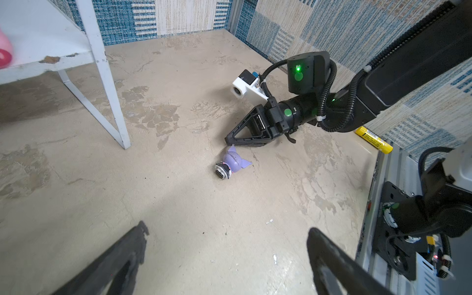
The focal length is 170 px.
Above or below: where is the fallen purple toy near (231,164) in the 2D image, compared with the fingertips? above
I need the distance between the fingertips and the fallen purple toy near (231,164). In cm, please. about 20.2 centimeters
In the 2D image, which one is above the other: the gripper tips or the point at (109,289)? the gripper tips
